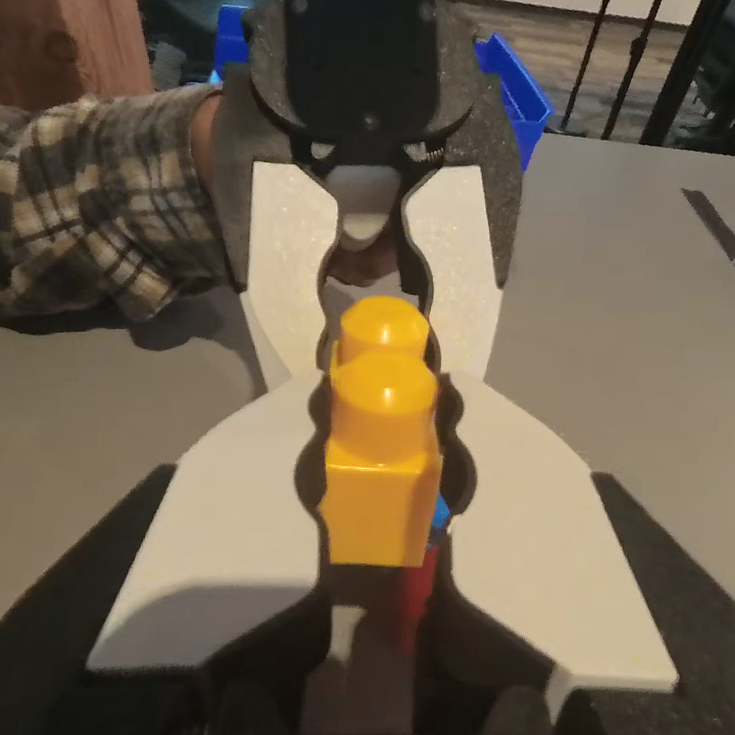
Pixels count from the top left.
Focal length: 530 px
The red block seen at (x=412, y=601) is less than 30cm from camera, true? Yes
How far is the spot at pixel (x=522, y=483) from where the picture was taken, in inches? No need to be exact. It's 3in away.
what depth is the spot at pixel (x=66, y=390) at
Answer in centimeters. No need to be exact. Somewhere near 32cm.
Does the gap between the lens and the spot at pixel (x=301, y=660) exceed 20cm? No
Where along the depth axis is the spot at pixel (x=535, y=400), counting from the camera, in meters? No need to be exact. Depth: 0.35m.
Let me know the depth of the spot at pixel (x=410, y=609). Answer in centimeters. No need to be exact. Its depth is about 24cm.
